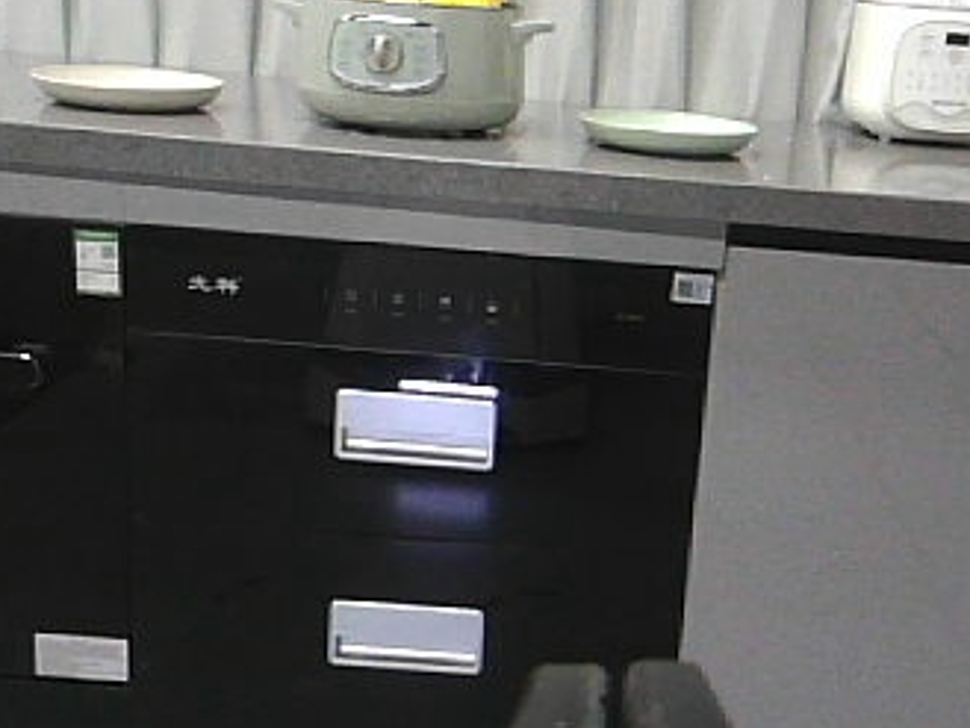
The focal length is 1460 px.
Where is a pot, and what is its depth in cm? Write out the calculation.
Location: (423, 69)
Edges: (300, 53), (523, 75)
Size in pixels = √((523 − 300)² + (75 − 53)²) = 224 px
Physical size ≈ 24.5 cm
Distance from the camera = focal length × physical size ÷ size in pixels = 1460 × 24.5 ÷ 224 = 159.7 cm
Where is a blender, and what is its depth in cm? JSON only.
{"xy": [939, 4], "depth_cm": 179.8}
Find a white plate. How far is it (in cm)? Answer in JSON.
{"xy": [691, 131], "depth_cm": 156.3}
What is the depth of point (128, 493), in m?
1.507
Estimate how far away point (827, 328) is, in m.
1.466
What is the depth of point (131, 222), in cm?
141.9
